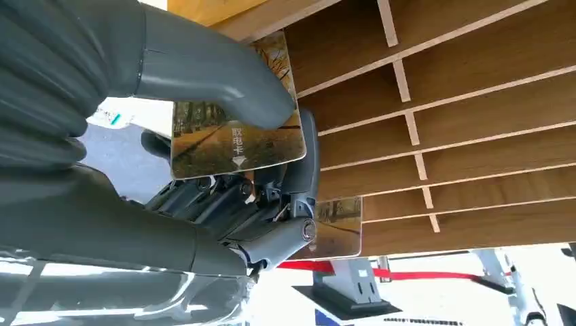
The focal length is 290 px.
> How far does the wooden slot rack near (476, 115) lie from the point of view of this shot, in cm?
14.1 cm, roughly.
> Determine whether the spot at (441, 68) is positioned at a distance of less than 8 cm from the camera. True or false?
false
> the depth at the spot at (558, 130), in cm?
It's 14.0 cm away.
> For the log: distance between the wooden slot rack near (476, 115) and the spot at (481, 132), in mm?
About 9 mm, straight-line.
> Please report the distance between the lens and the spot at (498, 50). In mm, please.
121 mm, roughly.
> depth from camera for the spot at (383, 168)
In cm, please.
I'd say 18.0 cm.
